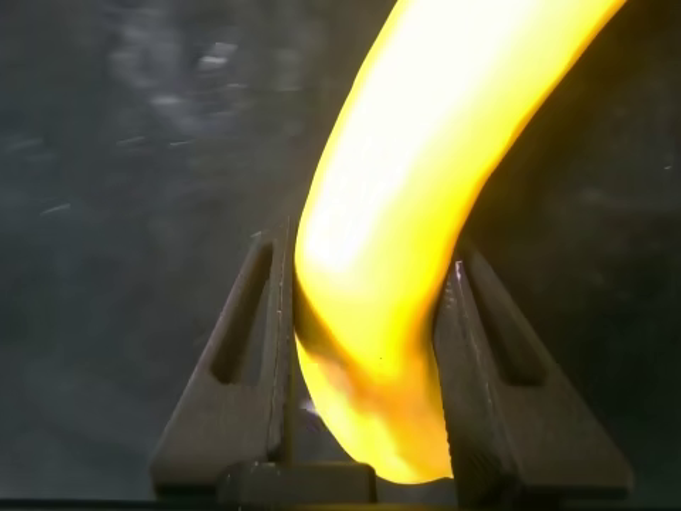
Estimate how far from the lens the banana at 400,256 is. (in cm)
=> About 10.0 cm from the camera.
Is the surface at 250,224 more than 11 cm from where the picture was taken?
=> Yes
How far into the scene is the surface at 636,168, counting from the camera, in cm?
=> 13.6 cm.
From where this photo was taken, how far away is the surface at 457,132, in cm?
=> About 9.1 cm from the camera.
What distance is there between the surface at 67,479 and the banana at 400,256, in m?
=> Just about 0.276 m.
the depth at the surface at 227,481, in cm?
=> Its depth is about 6.3 cm.
